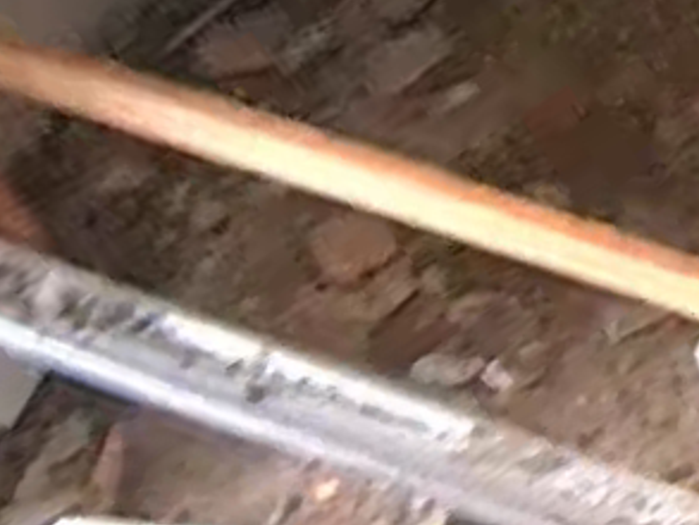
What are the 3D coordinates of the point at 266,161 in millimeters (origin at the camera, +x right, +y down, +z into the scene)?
(-62, -78, 1168)

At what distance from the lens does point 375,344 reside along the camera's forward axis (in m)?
1.563

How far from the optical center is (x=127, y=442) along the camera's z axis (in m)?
1.543

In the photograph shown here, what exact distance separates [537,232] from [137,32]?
0.780m

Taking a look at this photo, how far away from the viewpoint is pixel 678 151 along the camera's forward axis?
165.2cm

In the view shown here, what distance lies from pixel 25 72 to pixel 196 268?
1.560 ft

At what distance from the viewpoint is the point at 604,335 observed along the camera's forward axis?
1492 mm

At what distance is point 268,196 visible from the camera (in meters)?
1.607

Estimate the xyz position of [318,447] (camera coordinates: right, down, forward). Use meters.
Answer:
(-0.023, 0.151, 1.196)

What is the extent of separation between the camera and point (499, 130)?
169.8cm

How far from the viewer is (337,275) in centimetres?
157.7

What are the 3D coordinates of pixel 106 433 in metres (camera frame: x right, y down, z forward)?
(-0.243, 0.176, 1.546)

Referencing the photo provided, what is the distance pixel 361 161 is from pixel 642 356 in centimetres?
47.8

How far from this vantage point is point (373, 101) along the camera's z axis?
5.637 feet

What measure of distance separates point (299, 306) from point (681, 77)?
0.516 metres

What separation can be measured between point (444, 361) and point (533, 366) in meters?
0.095

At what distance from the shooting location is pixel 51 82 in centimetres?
119.6
